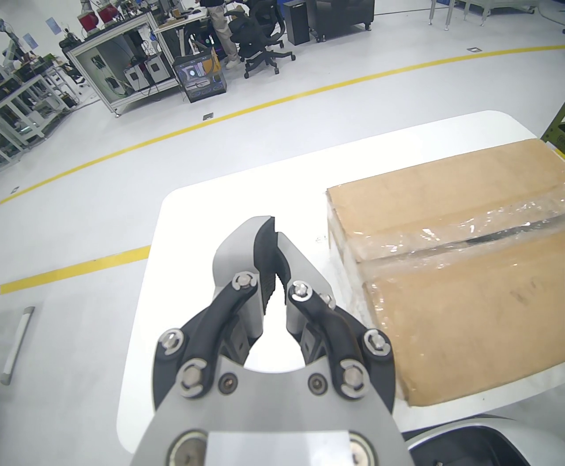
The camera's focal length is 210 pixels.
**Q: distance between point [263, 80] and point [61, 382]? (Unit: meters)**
3.09 meters

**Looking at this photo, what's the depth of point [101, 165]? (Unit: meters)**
2.11 meters

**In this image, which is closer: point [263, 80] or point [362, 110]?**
Point [362, 110]

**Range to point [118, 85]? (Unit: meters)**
2.59 meters

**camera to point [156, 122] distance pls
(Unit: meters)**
2.38 meters

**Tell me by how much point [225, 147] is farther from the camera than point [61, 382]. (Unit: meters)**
0.82 meters

